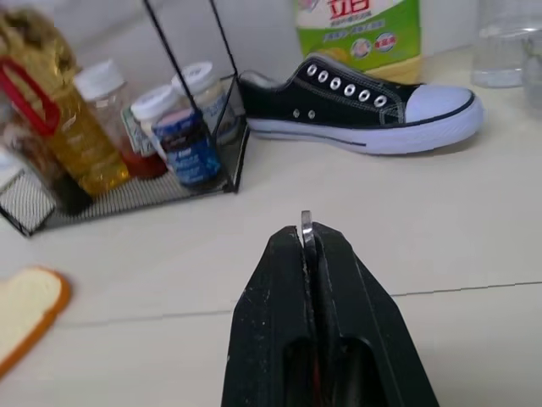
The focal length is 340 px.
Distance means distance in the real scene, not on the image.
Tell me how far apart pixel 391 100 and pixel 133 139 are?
0.983 ft

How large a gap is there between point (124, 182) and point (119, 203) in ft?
0.158

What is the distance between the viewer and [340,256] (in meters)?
0.077

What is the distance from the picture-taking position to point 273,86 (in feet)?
1.330

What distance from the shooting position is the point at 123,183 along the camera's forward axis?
1.532 feet

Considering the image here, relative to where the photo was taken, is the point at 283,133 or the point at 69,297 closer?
the point at 69,297

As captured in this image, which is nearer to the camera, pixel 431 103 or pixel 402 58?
pixel 431 103

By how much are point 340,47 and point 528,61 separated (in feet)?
0.623

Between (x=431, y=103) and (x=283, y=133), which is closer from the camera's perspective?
(x=431, y=103)

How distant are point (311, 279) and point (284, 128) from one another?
349 millimetres

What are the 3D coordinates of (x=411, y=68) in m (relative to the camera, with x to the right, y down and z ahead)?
(0.181, -0.168, 0.413)

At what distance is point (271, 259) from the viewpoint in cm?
7.7

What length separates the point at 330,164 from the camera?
0.359 metres

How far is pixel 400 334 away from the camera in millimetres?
62

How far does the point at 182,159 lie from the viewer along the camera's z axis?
361 millimetres

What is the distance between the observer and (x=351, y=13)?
37.9cm

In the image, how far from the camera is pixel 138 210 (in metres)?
0.410

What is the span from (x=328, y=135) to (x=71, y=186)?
321 millimetres

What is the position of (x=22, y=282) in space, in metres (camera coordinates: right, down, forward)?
(-0.251, 0.082, 0.344)

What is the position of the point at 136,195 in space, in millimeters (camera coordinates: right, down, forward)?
(-167, -11, 434)

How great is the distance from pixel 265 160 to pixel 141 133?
0.159 meters
